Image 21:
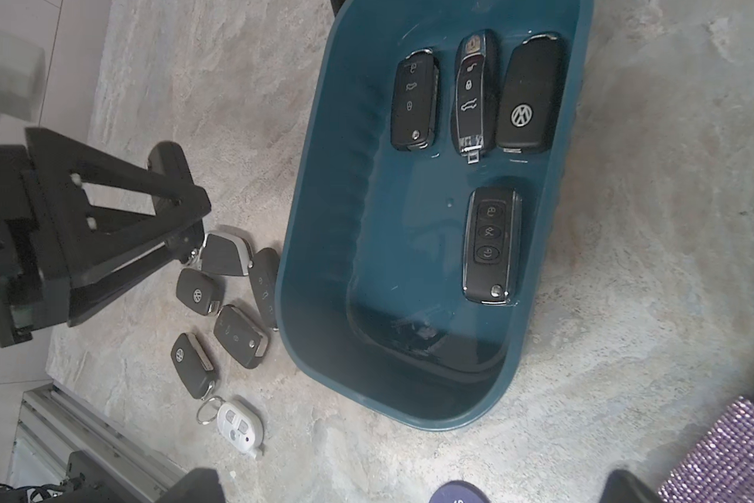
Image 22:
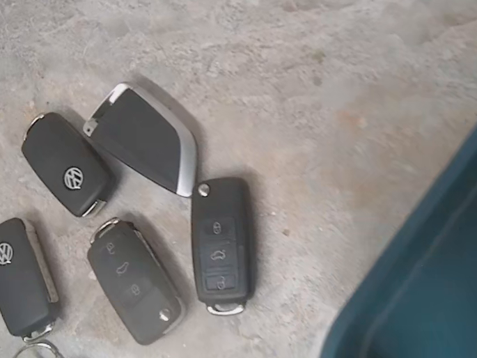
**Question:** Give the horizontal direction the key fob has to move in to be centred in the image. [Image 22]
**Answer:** right

